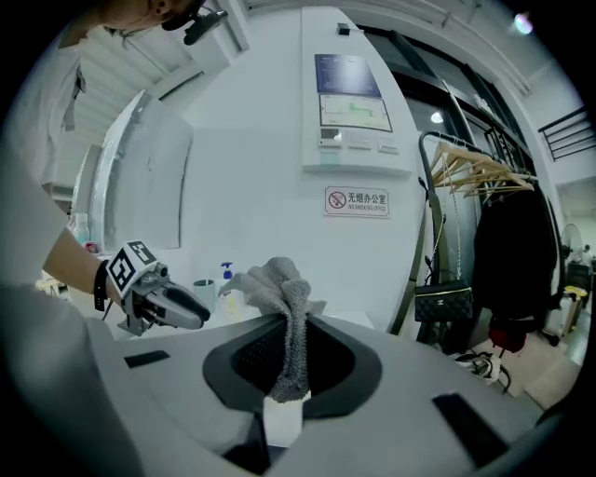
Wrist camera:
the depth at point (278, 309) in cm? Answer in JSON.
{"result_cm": 9.9}
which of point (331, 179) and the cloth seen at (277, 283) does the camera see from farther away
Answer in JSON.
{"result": "point (331, 179)"}
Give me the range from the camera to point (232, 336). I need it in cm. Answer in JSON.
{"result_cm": 6.3}
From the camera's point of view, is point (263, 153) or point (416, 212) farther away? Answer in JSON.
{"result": "point (263, 153)"}
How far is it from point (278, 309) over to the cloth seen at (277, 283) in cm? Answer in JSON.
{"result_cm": 2.3}
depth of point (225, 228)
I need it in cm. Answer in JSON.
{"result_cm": 55.2}
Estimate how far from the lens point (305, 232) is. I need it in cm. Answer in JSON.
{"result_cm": 52.4}
